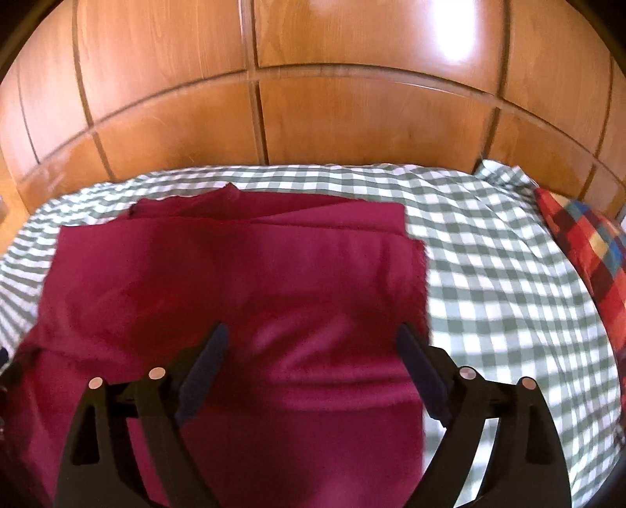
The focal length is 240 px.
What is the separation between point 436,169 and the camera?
0.304 m

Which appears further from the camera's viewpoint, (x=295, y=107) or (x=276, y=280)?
(x=295, y=107)

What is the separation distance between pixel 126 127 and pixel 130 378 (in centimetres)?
47.1

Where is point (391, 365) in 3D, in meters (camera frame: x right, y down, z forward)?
(0.044, 0.058, 0.123)

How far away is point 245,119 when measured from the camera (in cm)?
32.9

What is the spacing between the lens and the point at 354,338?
13.3cm

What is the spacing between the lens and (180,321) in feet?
0.426

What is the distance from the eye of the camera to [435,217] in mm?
238

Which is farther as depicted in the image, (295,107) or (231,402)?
(295,107)

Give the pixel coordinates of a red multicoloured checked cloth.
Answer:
[587, 250]

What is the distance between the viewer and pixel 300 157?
1.231ft

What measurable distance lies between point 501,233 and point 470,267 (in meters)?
0.087

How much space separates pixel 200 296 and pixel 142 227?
9.9 cm

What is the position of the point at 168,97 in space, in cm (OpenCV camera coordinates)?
(-24.4, -27.8, 28.6)

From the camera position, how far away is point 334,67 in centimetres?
26.1

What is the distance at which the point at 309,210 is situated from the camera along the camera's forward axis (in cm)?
20.1

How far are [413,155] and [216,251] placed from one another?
1.131ft

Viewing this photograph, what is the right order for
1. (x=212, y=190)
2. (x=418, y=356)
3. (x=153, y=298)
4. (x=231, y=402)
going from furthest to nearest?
1. (x=212, y=190)
2. (x=153, y=298)
3. (x=231, y=402)
4. (x=418, y=356)
